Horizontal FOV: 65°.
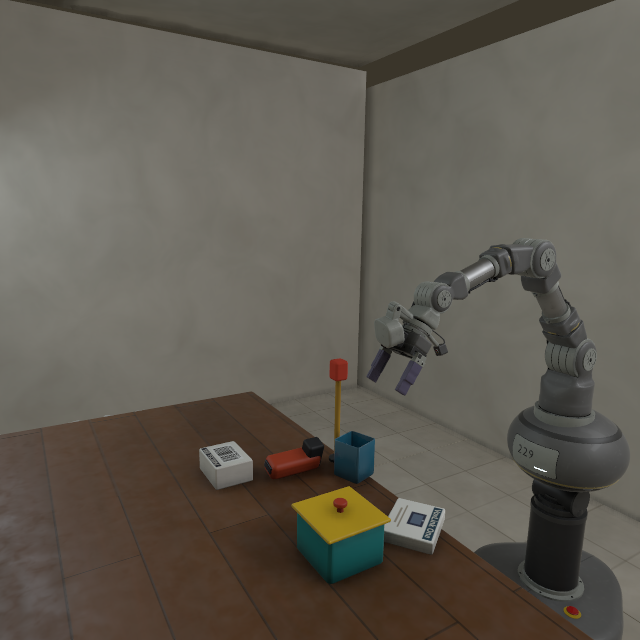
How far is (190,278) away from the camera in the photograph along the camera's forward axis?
339.8cm

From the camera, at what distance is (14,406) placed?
9.801 feet

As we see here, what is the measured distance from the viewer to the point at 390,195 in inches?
148.84

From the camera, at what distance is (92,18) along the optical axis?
9.345 ft

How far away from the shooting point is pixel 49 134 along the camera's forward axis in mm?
2839

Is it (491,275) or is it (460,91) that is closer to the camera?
(491,275)

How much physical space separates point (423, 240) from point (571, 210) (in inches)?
43.27

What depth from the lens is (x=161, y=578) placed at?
941 millimetres

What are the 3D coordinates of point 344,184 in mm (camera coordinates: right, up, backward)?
(189, 1043, -3890)

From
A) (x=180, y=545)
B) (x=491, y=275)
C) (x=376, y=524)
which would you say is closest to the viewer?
(x=376, y=524)

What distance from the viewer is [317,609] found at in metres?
0.872

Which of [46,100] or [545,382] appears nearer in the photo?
[545,382]

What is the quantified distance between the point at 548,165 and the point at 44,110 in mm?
2761

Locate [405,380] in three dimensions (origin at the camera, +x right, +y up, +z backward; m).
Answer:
(0.185, -0.131, -1.090)

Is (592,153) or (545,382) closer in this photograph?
(545,382)

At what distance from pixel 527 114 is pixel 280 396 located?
8.287 ft

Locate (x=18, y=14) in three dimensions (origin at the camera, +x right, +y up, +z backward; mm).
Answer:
(-1595, 1616, -2673)

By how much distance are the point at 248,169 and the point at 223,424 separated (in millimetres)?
2293

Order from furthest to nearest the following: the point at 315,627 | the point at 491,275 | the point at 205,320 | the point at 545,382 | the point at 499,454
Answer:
the point at 205,320 → the point at 499,454 → the point at 545,382 → the point at 491,275 → the point at 315,627

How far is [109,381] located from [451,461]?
219.2 centimetres

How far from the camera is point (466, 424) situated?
130.96 inches

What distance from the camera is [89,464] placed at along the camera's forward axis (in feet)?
4.491

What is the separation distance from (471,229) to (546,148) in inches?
25.24
